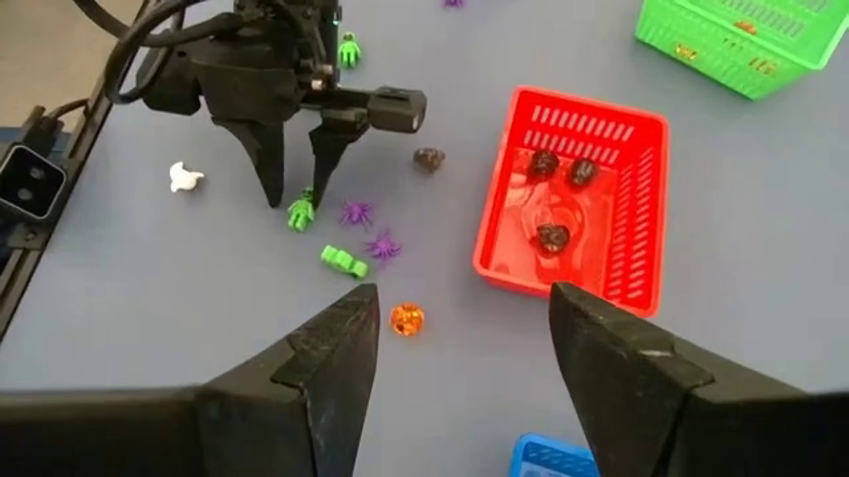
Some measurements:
Question: Tell me whether the small white ghost near (183, 178) is left or right of the red basket near (624, 286) in the image.
a. right b. left
Answer: b

Question: For reaching the red basket near (624, 286), does the small white ghost near (183, 178) go up or down in the picture?
a. up b. down
Answer: b

Question: i'm wondering: would 90 millimetres forward leave the fingertips short of the red basket near (624, 286)?
a. No b. Yes
Answer: b

